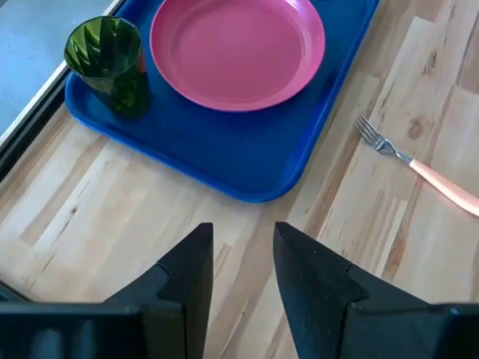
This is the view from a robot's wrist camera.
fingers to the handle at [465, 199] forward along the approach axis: 0.293 meters
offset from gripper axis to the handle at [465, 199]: Right by 0.315 meters, down by 0.110 meters
